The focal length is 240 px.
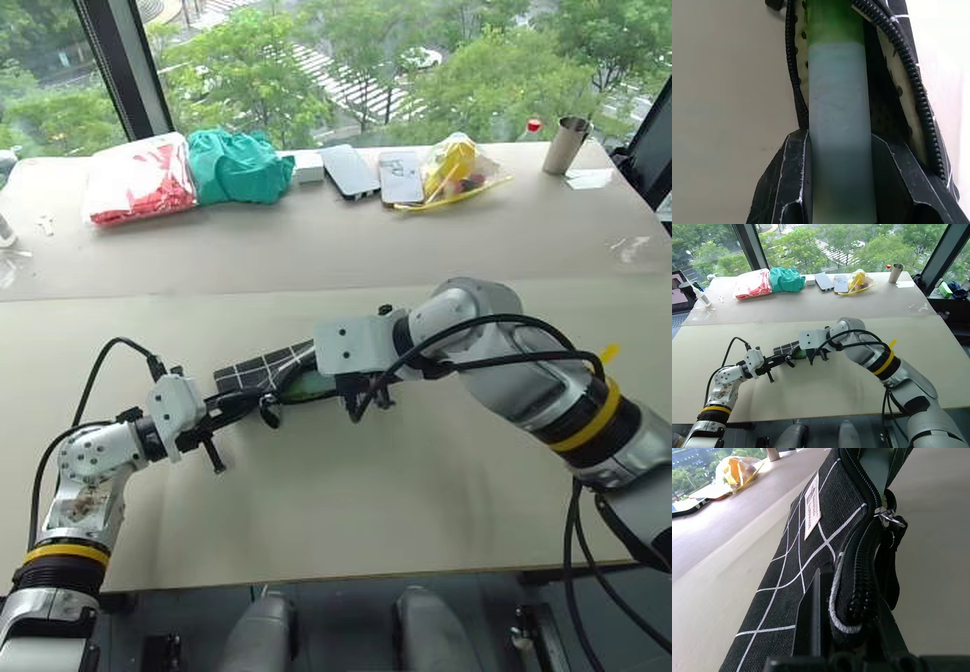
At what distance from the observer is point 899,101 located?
8.2 cm

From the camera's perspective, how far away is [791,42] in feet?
0.316

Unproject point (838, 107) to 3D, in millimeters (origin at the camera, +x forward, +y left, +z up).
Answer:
(83, -6, 2)

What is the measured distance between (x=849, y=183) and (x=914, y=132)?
0.090 ft

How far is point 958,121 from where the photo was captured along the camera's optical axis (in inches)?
8.14

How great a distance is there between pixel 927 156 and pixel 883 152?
0.013 m

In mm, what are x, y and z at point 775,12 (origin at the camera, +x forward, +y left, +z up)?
(144, 28, 62)

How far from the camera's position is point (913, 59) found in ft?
0.231

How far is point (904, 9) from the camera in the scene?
7.6 cm

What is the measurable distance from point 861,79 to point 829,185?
3.9 cm

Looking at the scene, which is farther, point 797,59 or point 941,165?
point 797,59

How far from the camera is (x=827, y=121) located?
0.083 m

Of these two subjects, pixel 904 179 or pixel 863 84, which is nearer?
pixel 904 179

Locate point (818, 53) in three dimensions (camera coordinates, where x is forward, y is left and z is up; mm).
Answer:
(86, 1, 21)

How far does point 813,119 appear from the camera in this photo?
8.4 cm

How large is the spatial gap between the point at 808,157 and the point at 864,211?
1.09 inches

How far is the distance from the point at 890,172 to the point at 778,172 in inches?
1.26

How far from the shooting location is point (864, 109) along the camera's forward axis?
84 millimetres

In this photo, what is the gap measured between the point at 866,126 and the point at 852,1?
0.041 metres

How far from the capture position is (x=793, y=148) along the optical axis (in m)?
0.073

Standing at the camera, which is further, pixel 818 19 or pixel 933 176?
pixel 818 19
